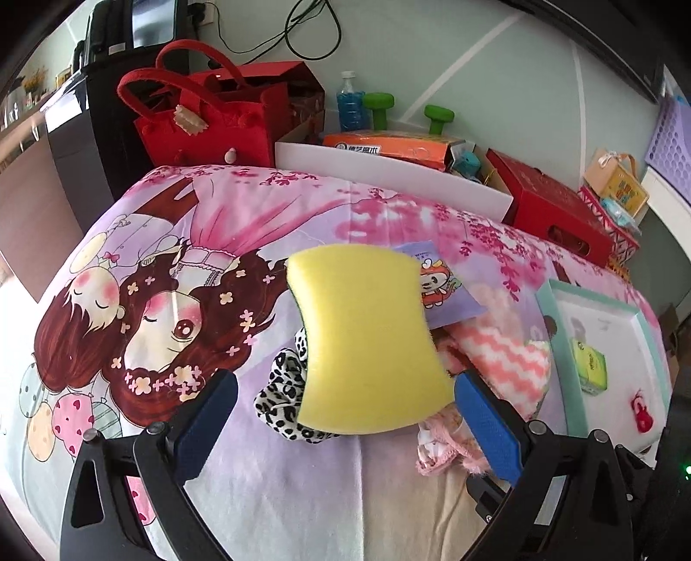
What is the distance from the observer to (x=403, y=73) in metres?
0.45

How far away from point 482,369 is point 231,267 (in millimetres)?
229

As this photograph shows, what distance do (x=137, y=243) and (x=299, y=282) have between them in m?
0.24

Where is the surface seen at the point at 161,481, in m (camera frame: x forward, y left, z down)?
(0.041, 0.045, 0.045)

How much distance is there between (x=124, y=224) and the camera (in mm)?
237

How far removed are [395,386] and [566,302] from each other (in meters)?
0.32

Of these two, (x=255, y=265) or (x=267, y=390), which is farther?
(x=255, y=265)

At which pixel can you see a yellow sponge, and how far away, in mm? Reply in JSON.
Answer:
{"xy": [367, 340], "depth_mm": 117}

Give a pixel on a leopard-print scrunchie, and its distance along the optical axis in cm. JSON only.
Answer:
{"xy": [281, 401], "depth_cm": 14.4}

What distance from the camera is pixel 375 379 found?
11.1 cm

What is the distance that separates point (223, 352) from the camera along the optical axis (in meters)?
0.18

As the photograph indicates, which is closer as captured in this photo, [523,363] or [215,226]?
[523,363]

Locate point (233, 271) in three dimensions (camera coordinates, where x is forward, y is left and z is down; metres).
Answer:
(0.236, 0.105, -0.024)

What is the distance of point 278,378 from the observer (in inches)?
6.29

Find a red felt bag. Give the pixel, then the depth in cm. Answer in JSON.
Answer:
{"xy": [202, 116], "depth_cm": 31.0}

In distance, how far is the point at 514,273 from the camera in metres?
0.28

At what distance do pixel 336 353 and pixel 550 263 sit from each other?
0.39 m

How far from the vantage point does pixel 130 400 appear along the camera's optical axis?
0.15 metres

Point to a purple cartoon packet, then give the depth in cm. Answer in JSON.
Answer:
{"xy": [440, 284], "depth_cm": 16.8}

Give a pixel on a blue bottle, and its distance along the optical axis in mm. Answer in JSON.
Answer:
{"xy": [350, 108], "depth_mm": 505}

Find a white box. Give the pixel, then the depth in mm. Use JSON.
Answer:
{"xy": [388, 172], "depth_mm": 373}

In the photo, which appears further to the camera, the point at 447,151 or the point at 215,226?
the point at 447,151

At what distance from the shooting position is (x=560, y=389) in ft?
0.62
